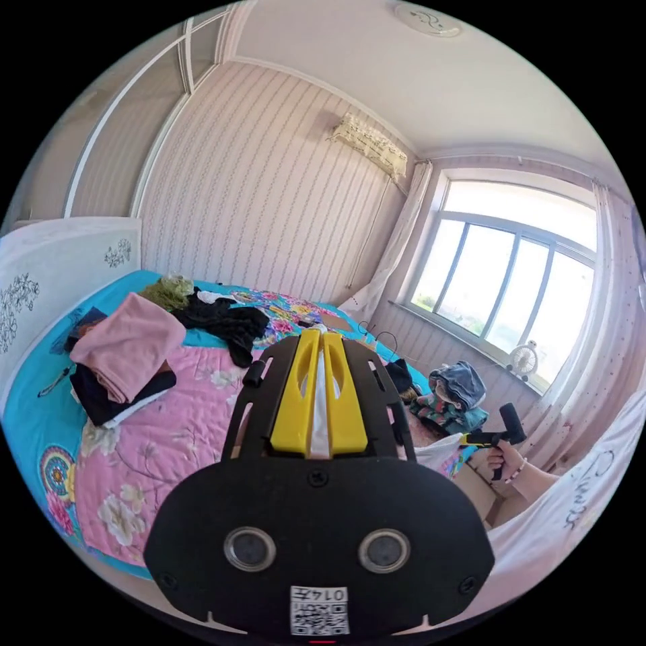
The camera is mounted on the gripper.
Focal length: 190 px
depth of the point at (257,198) The camera is 133 centimeters from the point at (257,198).
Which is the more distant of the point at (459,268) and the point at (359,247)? The point at (359,247) is the farther one.
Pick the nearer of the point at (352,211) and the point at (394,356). The point at (394,356), by the look of it.
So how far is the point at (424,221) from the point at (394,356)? Roughly 153 centimeters in a straight line.
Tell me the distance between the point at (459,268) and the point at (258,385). I'd say 211 centimeters.
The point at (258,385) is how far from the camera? It's 8 centimeters away.
